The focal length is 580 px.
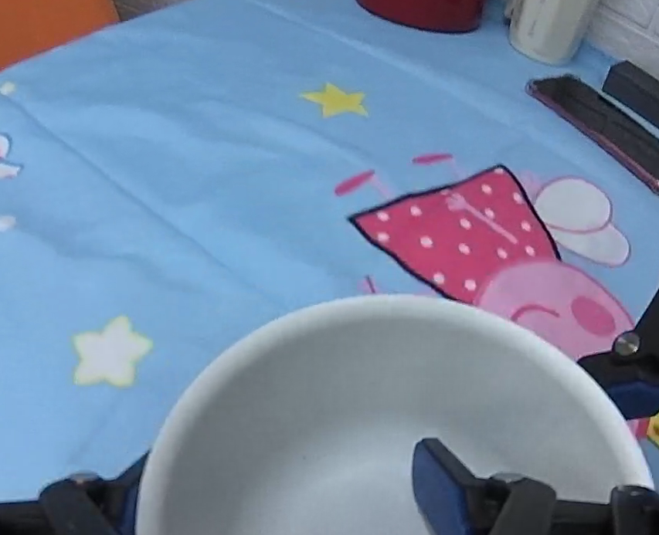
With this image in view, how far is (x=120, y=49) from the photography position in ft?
1.414

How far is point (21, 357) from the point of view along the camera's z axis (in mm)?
231

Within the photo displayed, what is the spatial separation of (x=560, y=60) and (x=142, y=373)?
493 mm

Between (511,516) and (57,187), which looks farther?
(57,187)

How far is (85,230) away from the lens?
288 millimetres

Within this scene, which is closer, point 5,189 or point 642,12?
point 5,189

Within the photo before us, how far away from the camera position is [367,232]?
0.315 metres

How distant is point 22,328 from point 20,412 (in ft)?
0.148

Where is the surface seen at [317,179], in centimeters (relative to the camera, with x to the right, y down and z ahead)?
(-0.7, -5.2, 34.0)

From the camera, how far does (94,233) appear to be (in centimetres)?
28.8

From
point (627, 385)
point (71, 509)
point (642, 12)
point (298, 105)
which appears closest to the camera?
point (71, 509)

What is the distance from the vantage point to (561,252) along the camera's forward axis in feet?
1.075

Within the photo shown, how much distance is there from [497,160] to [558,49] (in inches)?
8.72

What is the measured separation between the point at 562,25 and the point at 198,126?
36.3 cm

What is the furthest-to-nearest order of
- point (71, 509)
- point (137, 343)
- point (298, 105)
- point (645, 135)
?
point (645, 135) → point (298, 105) → point (137, 343) → point (71, 509)

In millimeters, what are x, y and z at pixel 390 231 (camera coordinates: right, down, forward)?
(34, -20, 319)

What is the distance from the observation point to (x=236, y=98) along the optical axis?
1.289 ft

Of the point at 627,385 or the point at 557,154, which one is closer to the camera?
the point at 627,385

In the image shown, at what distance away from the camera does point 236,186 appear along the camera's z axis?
1.070ft

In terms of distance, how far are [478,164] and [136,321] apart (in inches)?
9.62

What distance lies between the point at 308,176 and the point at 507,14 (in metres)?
0.378

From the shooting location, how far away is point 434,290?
0.291 meters

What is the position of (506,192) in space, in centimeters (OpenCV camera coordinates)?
(11.3, -4.9, 35.5)
